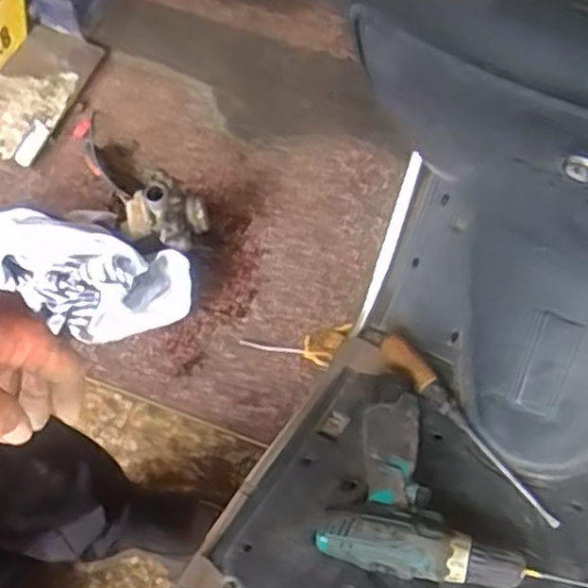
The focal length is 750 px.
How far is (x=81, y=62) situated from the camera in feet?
4.239

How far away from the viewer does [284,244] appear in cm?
114.7

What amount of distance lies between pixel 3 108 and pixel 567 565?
103.5cm

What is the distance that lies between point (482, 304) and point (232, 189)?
23.71 inches

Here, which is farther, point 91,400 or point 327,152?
point 327,152

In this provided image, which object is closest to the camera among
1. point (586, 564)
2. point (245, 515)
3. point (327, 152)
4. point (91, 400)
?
point (586, 564)

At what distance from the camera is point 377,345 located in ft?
2.708

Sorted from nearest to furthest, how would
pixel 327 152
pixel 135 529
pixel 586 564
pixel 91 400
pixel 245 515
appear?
pixel 586 564
pixel 245 515
pixel 135 529
pixel 91 400
pixel 327 152

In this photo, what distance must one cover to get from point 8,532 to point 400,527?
0.403 m

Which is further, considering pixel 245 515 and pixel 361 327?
pixel 361 327

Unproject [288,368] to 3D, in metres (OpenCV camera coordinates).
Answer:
(-0.008, 0.107, 1.055)

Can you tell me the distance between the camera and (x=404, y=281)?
0.838 meters

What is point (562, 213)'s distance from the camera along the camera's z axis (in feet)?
1.493

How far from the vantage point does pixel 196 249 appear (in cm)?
109.2

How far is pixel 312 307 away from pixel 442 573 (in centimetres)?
51.8

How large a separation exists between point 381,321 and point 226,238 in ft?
1.266

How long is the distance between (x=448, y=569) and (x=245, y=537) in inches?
8.07

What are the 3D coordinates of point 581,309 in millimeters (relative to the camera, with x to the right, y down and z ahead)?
(226, 13, 591)

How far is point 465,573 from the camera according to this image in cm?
63.7

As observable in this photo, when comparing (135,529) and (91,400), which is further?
(91,400)

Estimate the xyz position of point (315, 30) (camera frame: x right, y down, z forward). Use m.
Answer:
(0.037, -0.419, 1.307)

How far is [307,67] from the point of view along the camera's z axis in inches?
49.75

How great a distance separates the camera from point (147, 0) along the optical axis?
1305 millimetres
